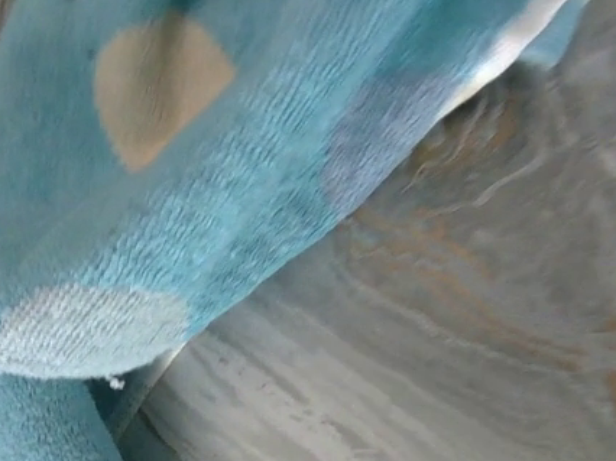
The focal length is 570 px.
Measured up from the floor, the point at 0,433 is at 4.9 centimetres.
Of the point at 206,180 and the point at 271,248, the point at 206,180 is higher.
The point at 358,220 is 0.0 centimetres above the floor.
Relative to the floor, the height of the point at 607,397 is 0.0 centimetres.
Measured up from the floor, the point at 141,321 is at 4.9 centimetres.
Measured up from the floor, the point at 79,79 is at 3.9 centimetres.
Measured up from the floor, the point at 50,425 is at 4.2 centimetres.
